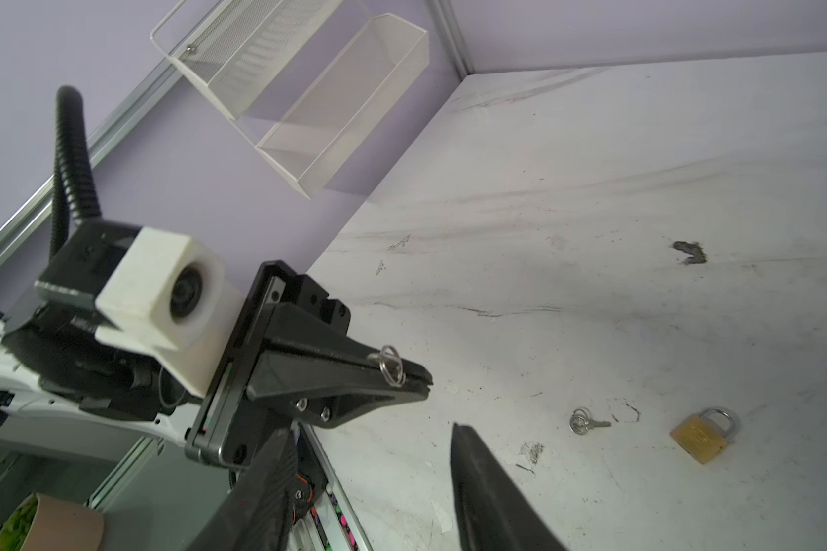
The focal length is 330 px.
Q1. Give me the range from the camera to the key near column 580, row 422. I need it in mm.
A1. 312

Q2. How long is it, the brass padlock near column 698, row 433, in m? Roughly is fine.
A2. 0.05

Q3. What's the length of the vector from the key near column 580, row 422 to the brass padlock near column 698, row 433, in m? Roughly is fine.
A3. 0.08

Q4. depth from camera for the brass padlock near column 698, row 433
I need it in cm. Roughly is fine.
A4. 26

